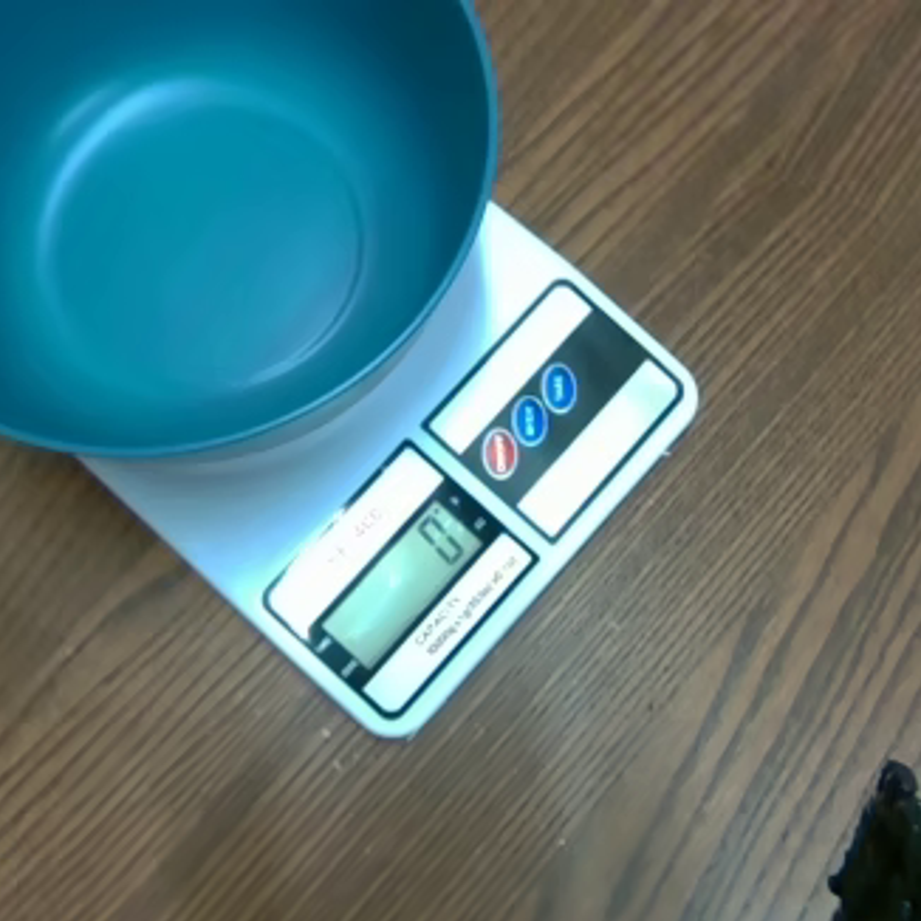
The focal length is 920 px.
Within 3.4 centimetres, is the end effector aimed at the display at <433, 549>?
no

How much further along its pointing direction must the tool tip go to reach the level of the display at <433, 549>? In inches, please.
7 inches

